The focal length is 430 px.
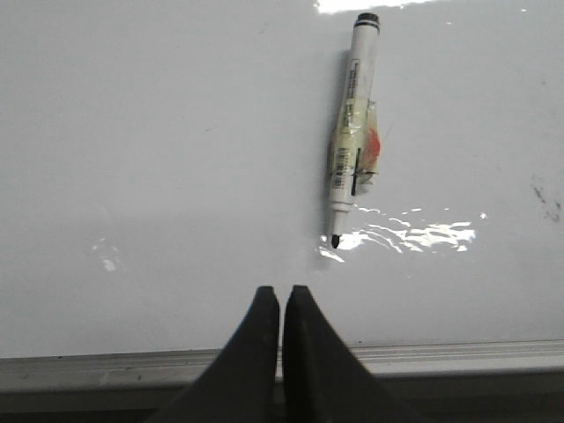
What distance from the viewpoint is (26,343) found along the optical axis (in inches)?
9.97

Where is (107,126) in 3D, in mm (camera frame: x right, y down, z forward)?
(-108, -42, 269)

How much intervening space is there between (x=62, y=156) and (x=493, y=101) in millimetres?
267

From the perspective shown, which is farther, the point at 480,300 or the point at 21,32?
the point at 21,32

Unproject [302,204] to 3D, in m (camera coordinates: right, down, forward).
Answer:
(0.012, 0.007, 0.264)

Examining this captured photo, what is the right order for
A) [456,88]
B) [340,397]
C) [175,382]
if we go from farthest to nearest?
[456,88], [175,382], [340,397]

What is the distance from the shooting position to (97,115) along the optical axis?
270mm

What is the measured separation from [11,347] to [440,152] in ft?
0.913

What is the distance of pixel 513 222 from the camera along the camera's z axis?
26.0cm

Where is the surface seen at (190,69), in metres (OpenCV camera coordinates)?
(-0.057, -0.078, 0.273)

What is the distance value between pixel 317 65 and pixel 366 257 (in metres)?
0.123

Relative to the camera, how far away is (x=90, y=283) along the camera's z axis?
0.258 meters

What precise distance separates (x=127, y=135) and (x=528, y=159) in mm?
245

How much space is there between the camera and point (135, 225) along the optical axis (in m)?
0.262

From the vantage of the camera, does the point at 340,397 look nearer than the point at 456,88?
Yes

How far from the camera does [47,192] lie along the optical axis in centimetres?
26.4

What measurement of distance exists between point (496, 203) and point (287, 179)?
126 mm

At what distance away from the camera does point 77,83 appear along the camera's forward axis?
0.891ft

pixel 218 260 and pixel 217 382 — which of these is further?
pixel 218 260

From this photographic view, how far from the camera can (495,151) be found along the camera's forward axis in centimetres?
26.7

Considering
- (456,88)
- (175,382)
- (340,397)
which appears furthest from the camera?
(456,88)

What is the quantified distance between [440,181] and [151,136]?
179 mm

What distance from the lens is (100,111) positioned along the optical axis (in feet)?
0.886
